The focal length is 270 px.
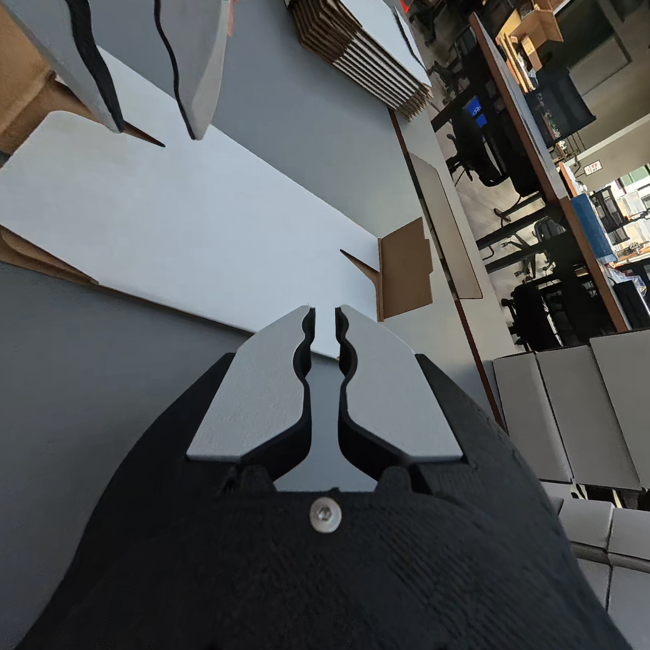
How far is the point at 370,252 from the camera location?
0.285 meters

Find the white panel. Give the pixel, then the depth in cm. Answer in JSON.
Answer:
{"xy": [154, 133], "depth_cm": 17.5}

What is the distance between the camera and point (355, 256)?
267mm

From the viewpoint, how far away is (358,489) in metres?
0.192

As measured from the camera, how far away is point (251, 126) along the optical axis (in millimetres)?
234

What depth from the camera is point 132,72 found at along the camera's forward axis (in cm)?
17.6

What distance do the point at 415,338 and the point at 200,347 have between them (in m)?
0.218

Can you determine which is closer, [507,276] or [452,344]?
[452,344]

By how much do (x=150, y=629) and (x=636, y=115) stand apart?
8.098 meters

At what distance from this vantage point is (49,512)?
103 millimetres

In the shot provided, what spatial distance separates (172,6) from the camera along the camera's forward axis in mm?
99

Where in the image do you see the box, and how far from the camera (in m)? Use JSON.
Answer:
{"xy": [176, 218], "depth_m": 0.168}

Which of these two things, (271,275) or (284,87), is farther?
(284,87)

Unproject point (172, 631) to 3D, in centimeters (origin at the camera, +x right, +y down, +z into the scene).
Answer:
(-2.1, 4.2, 3.8)

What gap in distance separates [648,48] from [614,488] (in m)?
8.107

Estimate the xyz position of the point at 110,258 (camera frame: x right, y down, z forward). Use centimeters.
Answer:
(-11.0, -3.4, 14.0)

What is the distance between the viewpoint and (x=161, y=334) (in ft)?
0.473

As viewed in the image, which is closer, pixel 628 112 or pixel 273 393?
pixel 273 393

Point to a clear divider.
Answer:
[447,228]

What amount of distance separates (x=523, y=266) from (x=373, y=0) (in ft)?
13.652
